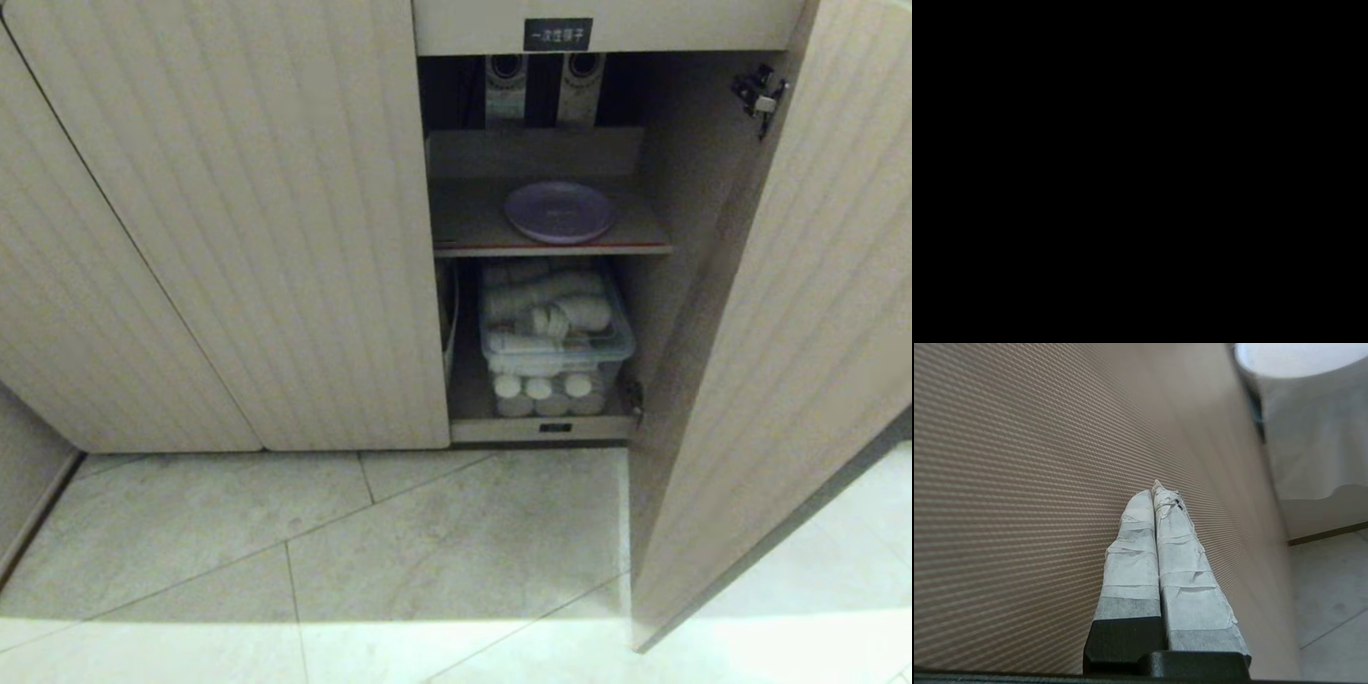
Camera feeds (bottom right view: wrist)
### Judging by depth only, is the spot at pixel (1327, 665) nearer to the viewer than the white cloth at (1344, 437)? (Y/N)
N.

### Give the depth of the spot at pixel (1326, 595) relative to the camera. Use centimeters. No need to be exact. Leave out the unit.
75

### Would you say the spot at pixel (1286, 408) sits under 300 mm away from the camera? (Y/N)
N.

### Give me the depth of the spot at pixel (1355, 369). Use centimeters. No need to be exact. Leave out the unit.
46

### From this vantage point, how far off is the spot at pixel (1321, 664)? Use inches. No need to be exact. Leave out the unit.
27

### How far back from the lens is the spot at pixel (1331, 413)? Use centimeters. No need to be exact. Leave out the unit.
51

